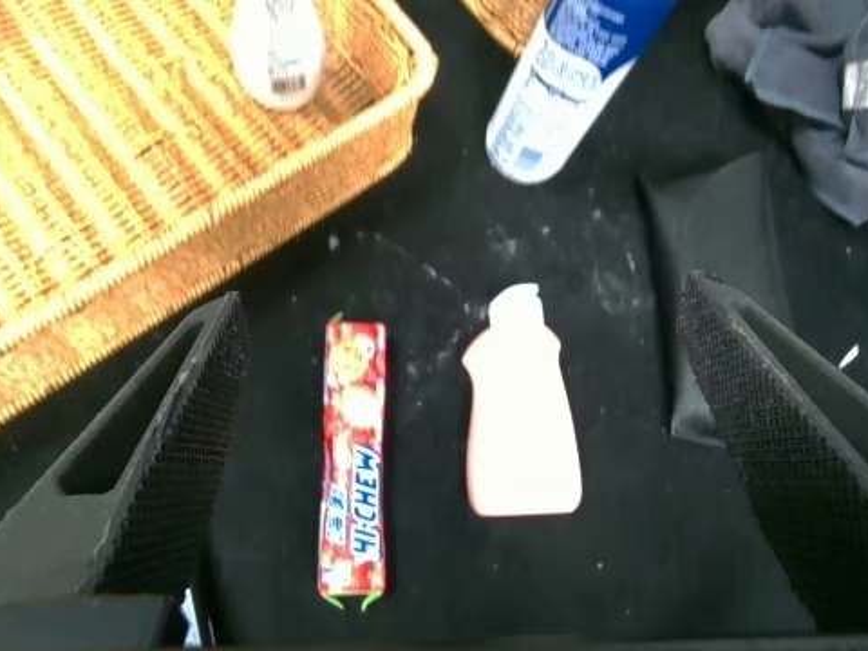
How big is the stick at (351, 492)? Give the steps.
Real size ≈ 12.8 cm
Edge pixels: (351, 597), (353, 320)
Size in pixels = √((353 − 351)² + (597 − 320)²) = 277 px
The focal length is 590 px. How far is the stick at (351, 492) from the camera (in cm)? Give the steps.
Distance from the camera = focal length × real size / size in pixels = 590 × 12.8 / 277 = 27.3 cm
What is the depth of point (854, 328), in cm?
36.4
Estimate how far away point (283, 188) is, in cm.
26.8
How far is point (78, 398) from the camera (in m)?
0.28
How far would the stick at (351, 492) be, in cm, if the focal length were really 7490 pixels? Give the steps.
Distance from the camera = focal length × real size / size in pixels = 7490 × 12.8 / 277 = 346.1 cm
